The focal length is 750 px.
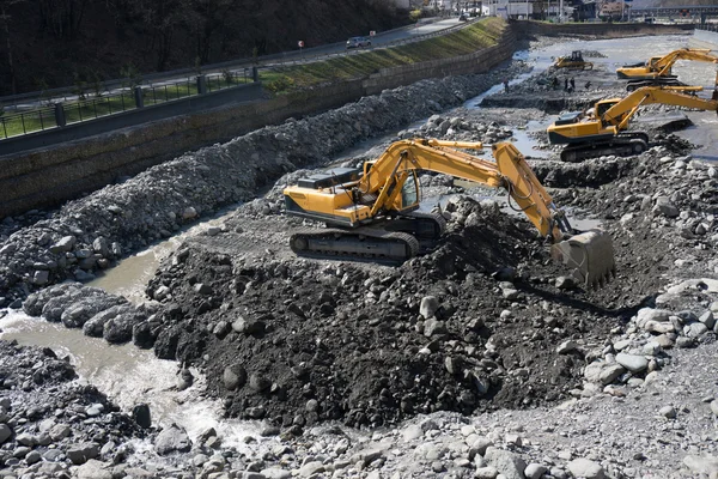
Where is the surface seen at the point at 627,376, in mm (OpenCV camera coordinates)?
(4295, 2190, 11984)

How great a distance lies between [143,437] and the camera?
12305 millimetres

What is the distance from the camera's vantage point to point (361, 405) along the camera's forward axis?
12258mm

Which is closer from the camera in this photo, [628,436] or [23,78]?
[628,436]

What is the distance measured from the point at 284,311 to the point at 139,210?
10520 millimetres

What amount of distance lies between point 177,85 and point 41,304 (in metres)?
19.2

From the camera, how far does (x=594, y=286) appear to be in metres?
15.6

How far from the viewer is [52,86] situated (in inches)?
1620

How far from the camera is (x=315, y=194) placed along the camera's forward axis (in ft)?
57.3

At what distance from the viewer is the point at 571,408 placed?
1143 cm

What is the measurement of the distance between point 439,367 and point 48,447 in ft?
20.8

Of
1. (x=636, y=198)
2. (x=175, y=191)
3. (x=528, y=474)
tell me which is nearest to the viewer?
(x=528, y=474)

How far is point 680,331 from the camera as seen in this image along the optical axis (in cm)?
1286

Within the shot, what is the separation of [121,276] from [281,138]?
13.1 meters

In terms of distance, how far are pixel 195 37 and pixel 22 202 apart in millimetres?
31554

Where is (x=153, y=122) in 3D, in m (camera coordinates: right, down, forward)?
(-8.59, -4.88, 31.38)

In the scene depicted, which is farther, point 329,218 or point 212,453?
point 329,218

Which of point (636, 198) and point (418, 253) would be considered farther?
point (636, 198)

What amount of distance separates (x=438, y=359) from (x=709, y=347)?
4.41 meters

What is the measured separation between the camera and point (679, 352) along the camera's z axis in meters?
12.3

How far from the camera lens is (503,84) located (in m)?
57.7

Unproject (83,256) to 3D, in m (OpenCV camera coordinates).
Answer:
(-7.69, 0.48, 20.91)

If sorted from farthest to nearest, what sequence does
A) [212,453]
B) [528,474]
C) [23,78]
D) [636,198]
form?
[23,78] → [636,198] → [212,453] → [528,474]
